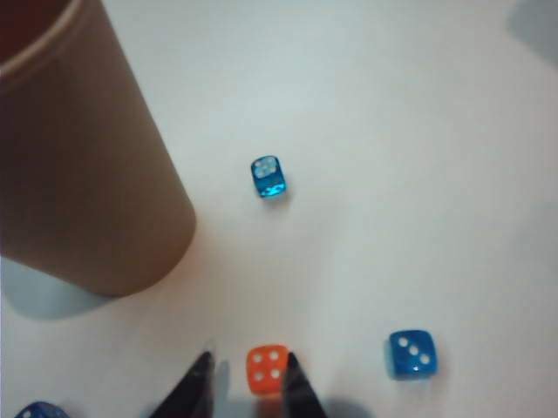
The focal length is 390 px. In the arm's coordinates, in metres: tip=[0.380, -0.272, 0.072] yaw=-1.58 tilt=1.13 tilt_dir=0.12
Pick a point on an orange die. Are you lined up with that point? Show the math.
Orange die: pixel (266, 360)
Going straight down, the gripper lands at: (270, 385)
Gap right in the picture ≈ -0.001 m
Gap up in the picture ≈ 0.007 m
Picture right, in the arm's axes = (cos(yaw), sin(yaw)) = (cos(-1.58), sin(-1.58)) = (-0.009, -1.000)
Picture up, in the arm's axes = (-sin(yaw), cos(yaw)) = (1.000, -0.009)
Move = gap right × picture right + gap up × picture up = -0.001 × (-0.009, -1.000) + 0.007 × (1.000, -0.009) = (0.007, 0.001) m
Target = tip + move = (0.380, -0.272) + (0.007, 0.001) = (0.387, -0.271) m
Length of the move = √(0.007² + 0.001²) = 0.007 m
Lined up (within 0.02 m)? 0.007 < 0.02, so yes
